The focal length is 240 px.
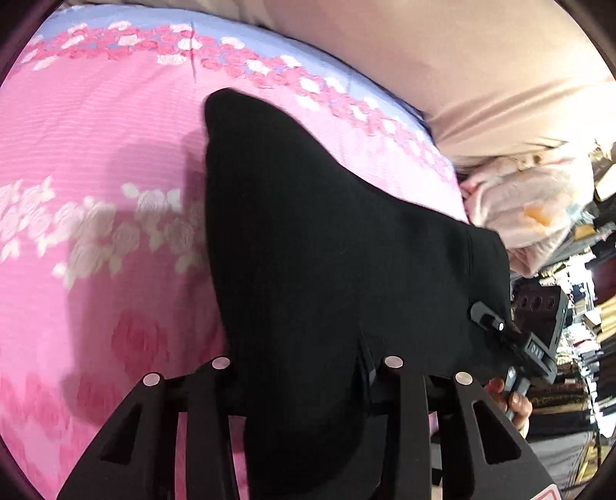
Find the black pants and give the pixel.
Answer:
(327, 246)

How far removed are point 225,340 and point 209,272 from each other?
4.8 centimetres

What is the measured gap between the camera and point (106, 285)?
10.8 cm

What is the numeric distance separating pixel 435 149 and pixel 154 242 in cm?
72.8

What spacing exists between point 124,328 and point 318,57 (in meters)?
0.509

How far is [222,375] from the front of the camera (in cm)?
7.7

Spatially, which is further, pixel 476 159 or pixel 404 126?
pixel 476 159

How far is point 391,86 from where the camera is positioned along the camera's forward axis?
404 millimetres

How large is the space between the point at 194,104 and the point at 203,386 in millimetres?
237

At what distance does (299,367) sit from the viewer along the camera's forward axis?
0.089m

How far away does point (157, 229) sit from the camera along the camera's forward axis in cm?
13.8

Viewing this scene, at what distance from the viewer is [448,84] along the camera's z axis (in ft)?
1.113

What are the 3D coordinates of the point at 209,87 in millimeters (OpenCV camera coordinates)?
(-108, -187, 195)

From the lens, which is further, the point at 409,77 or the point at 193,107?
the point at 409,77

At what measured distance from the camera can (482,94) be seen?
1.104 ft

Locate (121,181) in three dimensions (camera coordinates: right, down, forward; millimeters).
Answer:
(-135, -56, 126)

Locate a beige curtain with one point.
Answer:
(462,58)

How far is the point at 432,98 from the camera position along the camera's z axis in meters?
0.412

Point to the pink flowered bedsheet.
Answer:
(96, 154)

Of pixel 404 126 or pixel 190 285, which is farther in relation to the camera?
pixel 404 126
